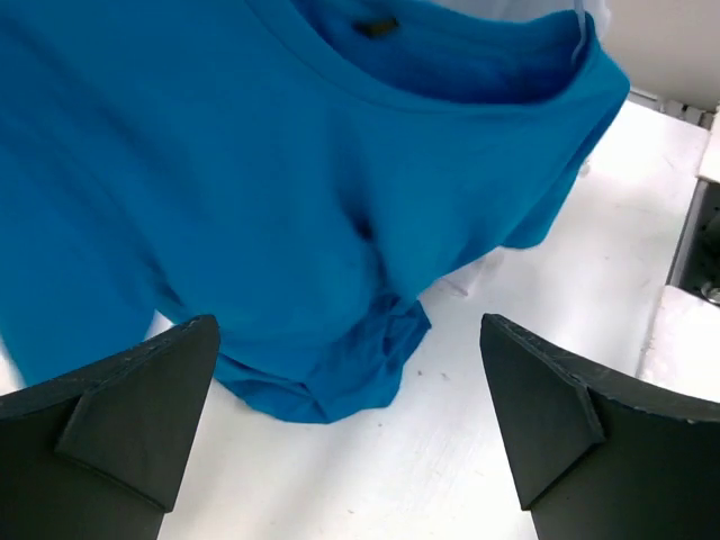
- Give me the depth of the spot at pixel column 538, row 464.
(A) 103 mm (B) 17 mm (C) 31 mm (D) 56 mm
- A
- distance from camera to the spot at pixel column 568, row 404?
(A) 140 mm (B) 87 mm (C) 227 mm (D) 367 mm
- B
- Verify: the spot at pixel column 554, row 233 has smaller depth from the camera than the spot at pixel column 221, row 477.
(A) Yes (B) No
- B
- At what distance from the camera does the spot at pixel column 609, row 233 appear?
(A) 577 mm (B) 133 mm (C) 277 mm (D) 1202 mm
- A
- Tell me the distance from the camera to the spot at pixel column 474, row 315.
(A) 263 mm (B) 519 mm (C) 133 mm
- B
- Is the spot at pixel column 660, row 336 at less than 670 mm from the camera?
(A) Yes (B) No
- A
